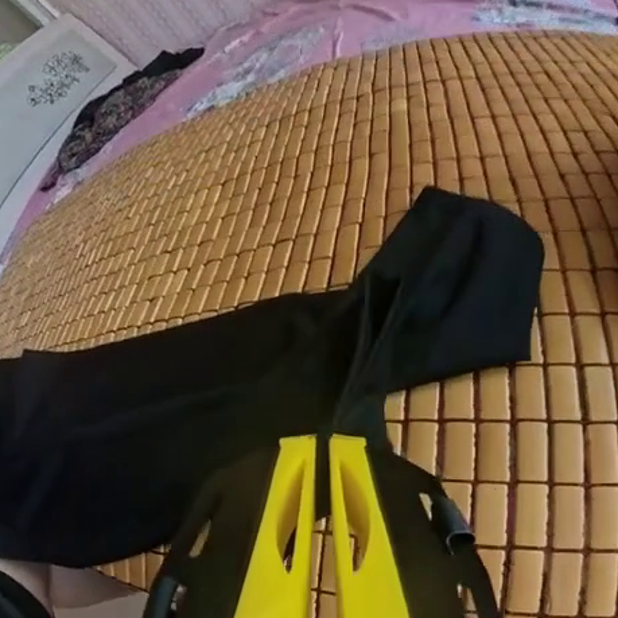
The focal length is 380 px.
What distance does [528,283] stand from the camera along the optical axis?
0.259m

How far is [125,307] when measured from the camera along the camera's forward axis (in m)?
0.487

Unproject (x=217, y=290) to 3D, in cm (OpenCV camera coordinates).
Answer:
(-9.9, -2.3, 41.4)

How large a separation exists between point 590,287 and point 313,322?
22.3cm

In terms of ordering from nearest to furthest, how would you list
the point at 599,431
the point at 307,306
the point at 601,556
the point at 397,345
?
the point at 601,556 → the point at 599,431 → the point at 397,345 → the point at 307,306

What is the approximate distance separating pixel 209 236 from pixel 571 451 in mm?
450

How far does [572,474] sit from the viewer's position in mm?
182

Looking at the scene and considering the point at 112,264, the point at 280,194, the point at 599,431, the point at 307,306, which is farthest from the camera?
the point at 112,264

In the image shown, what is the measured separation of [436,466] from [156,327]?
0.344 m

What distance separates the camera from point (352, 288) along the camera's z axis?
12.47 inches

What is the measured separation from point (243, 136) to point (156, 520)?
22.49 inches

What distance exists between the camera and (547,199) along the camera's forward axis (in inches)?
12.05

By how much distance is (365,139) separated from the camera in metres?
0.462

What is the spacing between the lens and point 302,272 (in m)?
0.369

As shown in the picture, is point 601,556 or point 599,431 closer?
point 601,556

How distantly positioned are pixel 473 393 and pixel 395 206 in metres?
0.203

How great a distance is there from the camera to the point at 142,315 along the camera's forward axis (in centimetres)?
45.7

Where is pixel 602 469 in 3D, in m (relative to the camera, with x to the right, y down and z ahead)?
(0.183, 0.084, 0.176)

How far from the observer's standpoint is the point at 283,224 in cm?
42.8

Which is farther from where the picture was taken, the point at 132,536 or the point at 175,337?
the point at 175,337

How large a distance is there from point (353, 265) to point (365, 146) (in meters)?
0.195

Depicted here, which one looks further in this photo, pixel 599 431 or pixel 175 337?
pixel 175 337

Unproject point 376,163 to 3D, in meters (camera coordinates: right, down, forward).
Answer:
(0.073, -0.168, 0.427)
